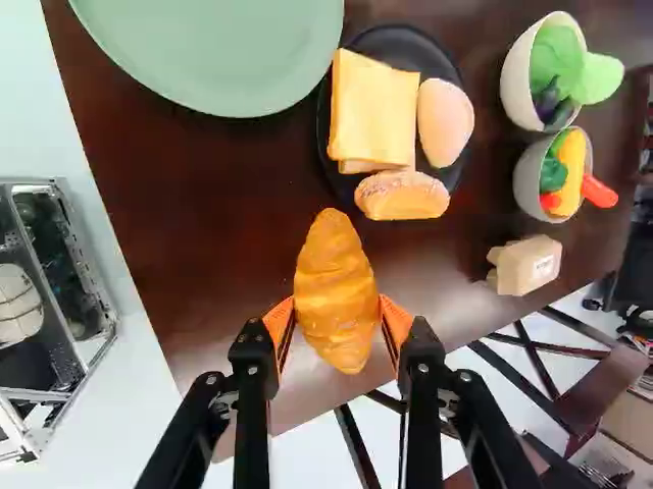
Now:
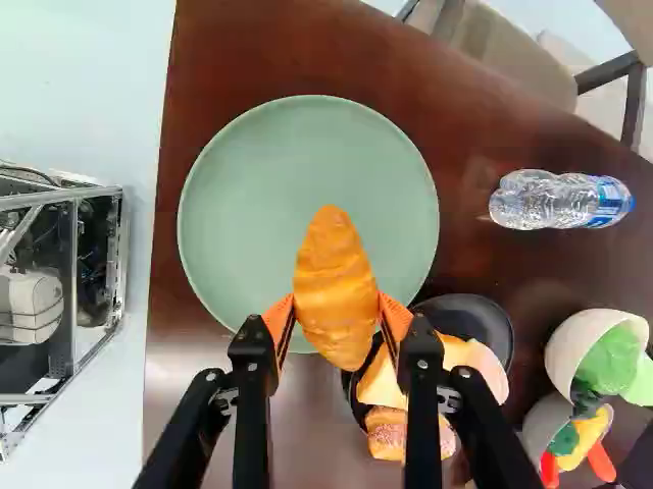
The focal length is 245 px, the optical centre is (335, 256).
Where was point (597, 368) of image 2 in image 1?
[545, 64]
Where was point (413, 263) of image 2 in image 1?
out of view
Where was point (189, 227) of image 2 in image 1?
out of view
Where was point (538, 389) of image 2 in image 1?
[513, 151]
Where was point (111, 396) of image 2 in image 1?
[146, 406]
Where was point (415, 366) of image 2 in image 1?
on the gripper
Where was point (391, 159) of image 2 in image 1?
out of view
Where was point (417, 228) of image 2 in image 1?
out of view
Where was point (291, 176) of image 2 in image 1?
out of view
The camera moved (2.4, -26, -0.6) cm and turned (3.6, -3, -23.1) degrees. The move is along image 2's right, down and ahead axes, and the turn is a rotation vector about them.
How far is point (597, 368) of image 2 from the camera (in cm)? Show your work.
Match in image 1: (545, 64)
Lens distortion: too large to triangulate
Estimated depth: about 32.3 cm
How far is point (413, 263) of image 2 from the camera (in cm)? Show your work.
Match in image 1: out of view, so can't triangulate
Estimated depth: about 27.3 cm
